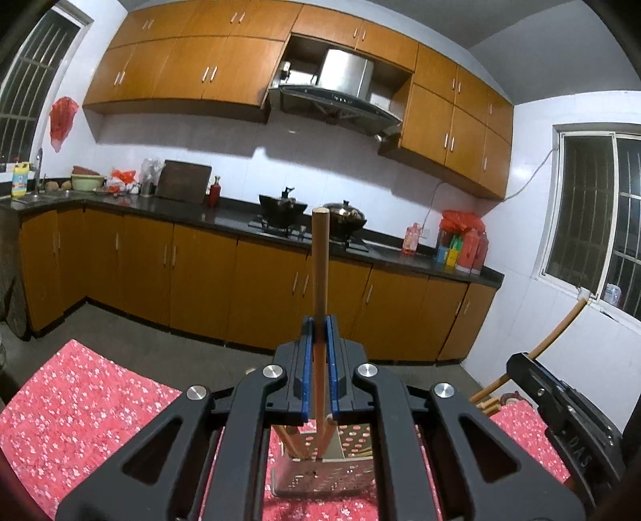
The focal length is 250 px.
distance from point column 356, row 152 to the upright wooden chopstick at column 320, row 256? 1.88 metres
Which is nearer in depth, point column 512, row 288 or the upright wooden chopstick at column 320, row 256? The upright wooden chopstick at column 320, row 256
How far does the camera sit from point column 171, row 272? 1.22 metres
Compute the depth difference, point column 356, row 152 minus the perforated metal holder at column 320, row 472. 1.57 metres
